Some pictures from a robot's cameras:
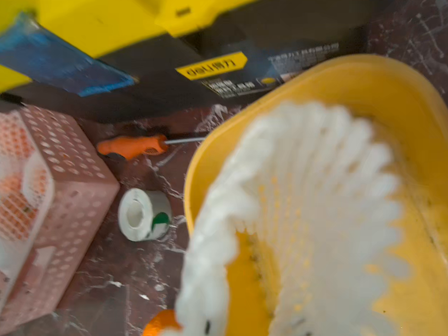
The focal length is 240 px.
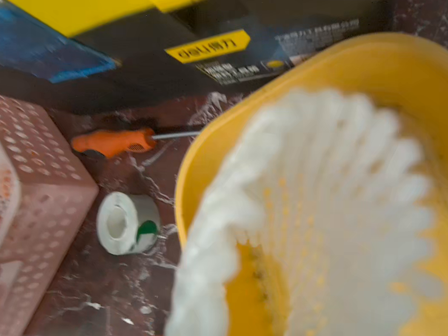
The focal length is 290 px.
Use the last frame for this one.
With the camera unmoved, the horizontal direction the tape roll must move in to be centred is right.
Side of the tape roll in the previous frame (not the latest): left.
